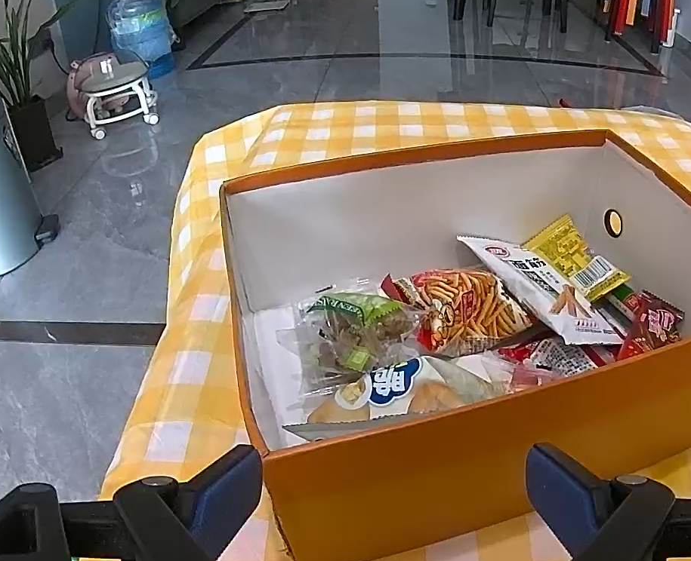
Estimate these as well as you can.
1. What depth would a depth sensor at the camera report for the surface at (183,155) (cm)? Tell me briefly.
Around 160.4 centimeters.
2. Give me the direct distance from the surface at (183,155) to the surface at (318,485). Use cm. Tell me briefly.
~153.8 centimeters
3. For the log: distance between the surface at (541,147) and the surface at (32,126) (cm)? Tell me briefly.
Somewhere around 171.5 centimeters.
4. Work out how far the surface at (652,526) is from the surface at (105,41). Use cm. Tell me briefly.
Estimated: 273.9 centimeters.
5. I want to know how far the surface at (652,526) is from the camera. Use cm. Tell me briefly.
About 7.4 centimeters from the camera.
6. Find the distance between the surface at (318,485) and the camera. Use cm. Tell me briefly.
The depth is 21.1 centimeters.
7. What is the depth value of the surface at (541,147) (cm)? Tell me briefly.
About 39.5 centimeters.
